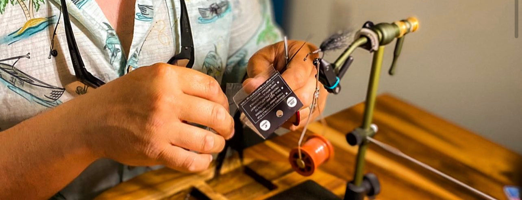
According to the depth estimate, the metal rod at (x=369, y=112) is 703 mm from the camera.
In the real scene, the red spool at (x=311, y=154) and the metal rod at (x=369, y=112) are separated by 69 mm, point to point.
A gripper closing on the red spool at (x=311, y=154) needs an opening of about 25 mm.
